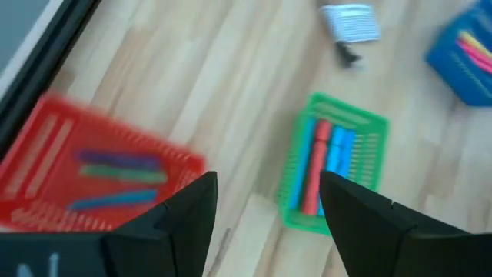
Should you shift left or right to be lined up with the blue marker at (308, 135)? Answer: right
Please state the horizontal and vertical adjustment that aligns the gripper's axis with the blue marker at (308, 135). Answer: 6.7 cm to the right, then 4.7 cm down
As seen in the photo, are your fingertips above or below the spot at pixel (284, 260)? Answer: above
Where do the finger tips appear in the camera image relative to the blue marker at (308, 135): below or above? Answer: below
